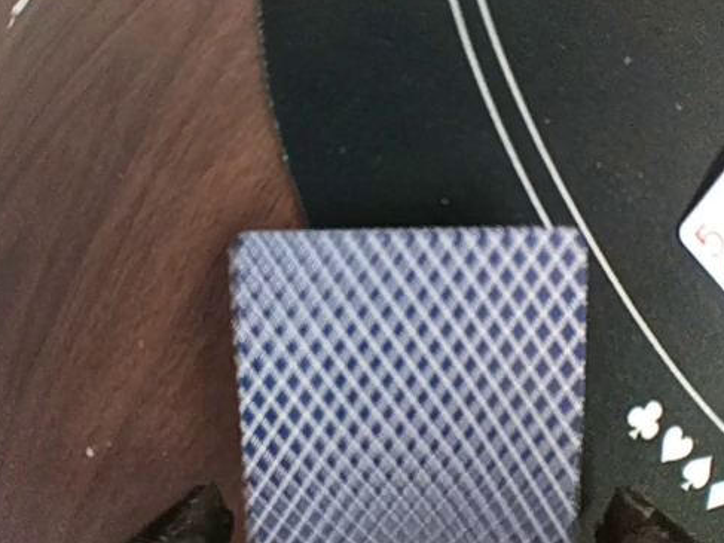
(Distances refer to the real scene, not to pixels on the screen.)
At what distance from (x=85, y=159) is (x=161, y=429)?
0.073 metres

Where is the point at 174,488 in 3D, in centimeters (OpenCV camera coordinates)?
(-4.9, 5.5, 11.5)

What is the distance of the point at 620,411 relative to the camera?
0.097m

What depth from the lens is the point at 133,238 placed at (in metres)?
0.117

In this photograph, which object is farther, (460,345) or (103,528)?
(103,528)

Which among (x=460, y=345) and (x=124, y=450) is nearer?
(x=460, y=345)

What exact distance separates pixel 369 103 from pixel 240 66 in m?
0.035

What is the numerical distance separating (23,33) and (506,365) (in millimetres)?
169

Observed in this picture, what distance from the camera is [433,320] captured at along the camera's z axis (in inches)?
3.32

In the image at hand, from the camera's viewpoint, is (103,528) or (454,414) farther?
(103,528)

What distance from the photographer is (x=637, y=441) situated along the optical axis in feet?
0.316

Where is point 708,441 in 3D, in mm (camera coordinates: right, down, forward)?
(80, 41, 93)

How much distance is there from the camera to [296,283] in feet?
0.290

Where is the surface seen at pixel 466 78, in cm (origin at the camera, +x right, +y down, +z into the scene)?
(2.2, -4.2, 10.3)

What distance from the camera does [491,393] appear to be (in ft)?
0.270

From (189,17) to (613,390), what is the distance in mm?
138

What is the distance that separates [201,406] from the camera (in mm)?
114

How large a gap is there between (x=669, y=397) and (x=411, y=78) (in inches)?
3.65

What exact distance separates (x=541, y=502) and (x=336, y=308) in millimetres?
51

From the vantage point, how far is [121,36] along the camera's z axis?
0.119m

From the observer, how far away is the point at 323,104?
10.7 centimetres
